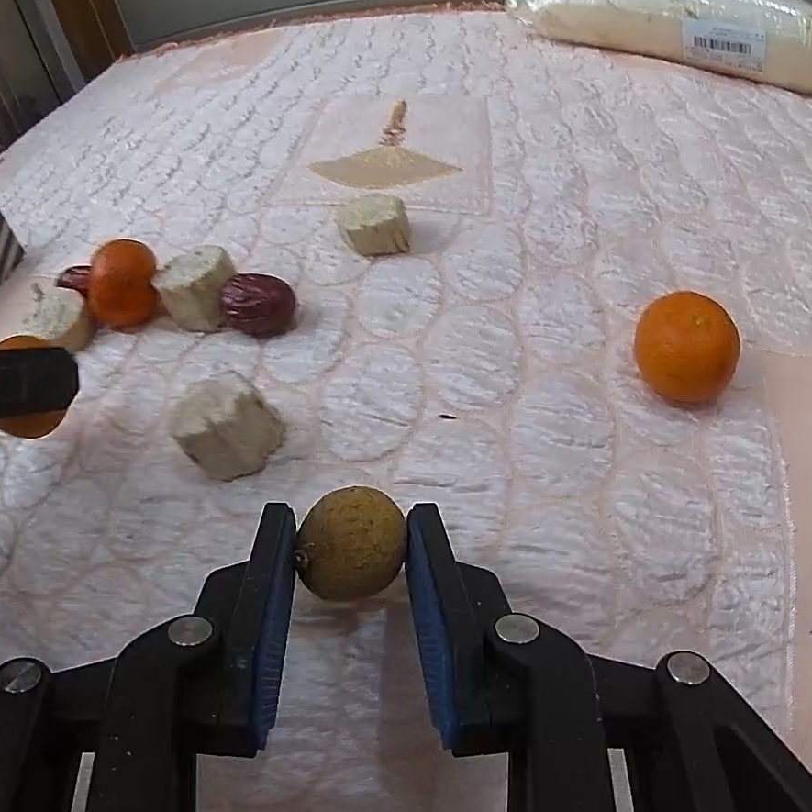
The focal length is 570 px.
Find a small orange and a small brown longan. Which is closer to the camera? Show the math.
Small orange: at (686, 348), depth ≈ 13.0 cm
Small brown longan: at (351, 542), depth ≈ 10.9 cm
Compare the depths: 10.9 < 13.0
Answer: small brown longan
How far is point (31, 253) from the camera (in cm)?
28.4
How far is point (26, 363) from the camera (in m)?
0.137
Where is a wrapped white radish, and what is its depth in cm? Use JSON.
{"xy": [721, 31], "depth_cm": 25.1}
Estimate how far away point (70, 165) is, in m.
0.370
